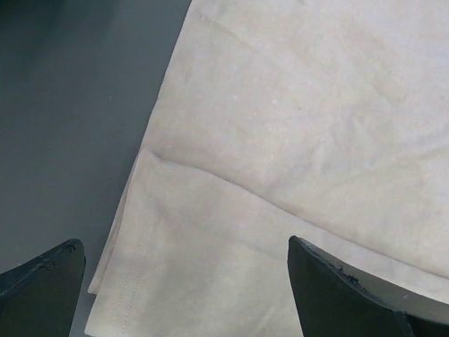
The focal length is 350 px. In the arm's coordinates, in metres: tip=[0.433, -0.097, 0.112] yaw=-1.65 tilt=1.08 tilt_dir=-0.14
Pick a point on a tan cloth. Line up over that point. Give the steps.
Tan cloth: pixel (307, 118)
Where the gripper would land: (170, 258)
Offset right in the picture ≈ 0.101 m
Offset up in the picture ≈ 0.102 m
Picture right, in the arm's axes = (cos(yaw), sin(yaw)) = (cos(-1.65), sin(-1.65)) = (-0.079, -0.997)
Picture up, in the arm's axes = (-sin(yaw), cos(yaw)) = (0.997, -0.079)
Move = offset right × picture right + offset up × picture up = 0.101 × (-0.079, -0.997) + 0.102 × (0.997, -0.079) = (0.094, -0.109) m
Goal = tip + move = (0.433, -0.097) + (0.094, -0.109) = (0.527, -0.206) m
Length of the move = √(0.094² + (-0.109)²) = 0.144 m
Already lined up (within 0.02 m)? 0.144 ≥ 0.02, so no
